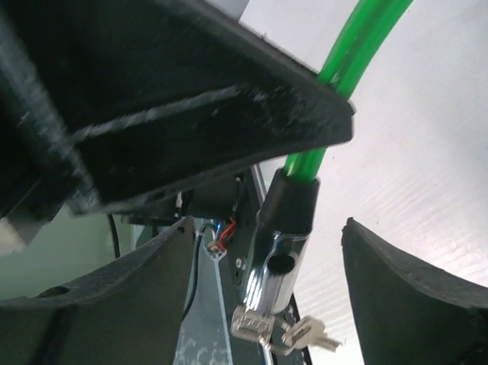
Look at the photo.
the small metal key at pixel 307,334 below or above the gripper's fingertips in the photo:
below
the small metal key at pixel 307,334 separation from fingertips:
5.3 centimeters
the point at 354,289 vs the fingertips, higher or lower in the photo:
lower
